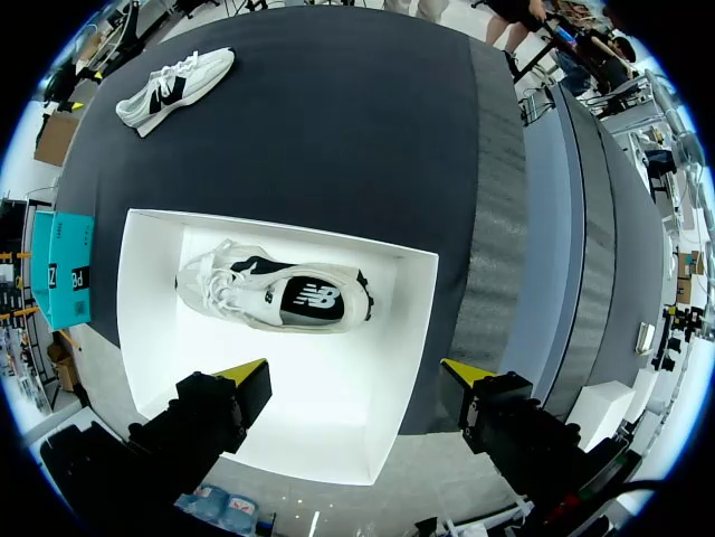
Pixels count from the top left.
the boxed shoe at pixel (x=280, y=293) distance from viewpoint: 24.1cm
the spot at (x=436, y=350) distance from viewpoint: 36.0cm
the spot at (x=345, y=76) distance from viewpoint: 32.8cm
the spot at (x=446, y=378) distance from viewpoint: 9.3cm
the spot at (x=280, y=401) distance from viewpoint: 34.8cm
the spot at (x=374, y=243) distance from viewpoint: 20.5cm
